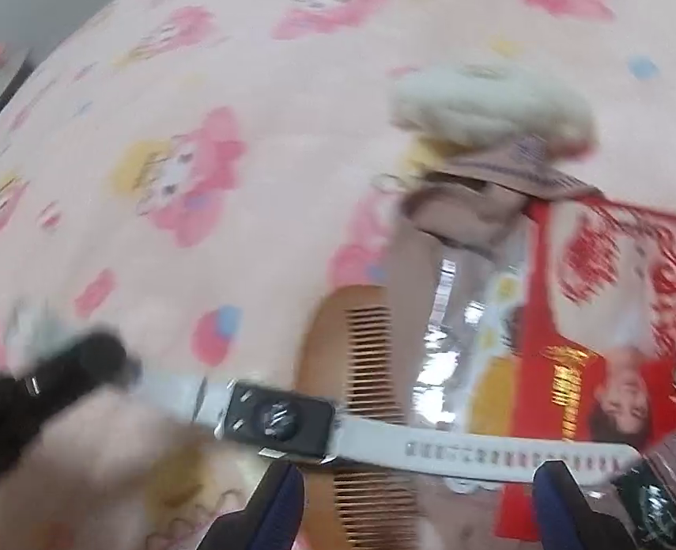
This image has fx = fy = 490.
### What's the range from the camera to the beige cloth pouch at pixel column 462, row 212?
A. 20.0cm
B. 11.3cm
A. 20.0cm

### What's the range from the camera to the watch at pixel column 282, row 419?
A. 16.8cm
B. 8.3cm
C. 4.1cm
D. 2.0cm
A. 16.8cm

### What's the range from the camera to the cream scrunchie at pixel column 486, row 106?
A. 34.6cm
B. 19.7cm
B. 19.7cm

